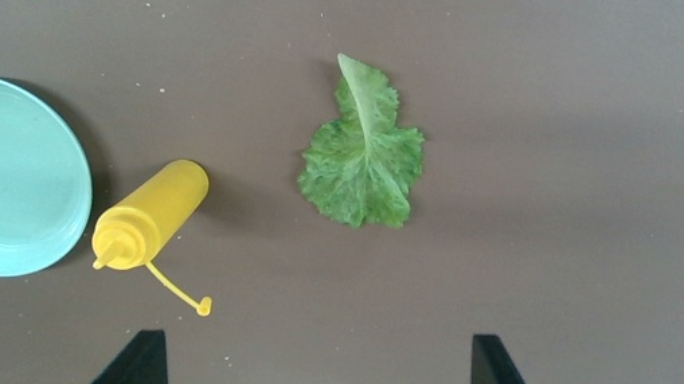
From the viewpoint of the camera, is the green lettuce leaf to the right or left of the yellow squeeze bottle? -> Right
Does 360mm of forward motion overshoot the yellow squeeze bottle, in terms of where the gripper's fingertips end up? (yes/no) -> Yes
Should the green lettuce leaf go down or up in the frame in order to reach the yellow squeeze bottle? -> Down
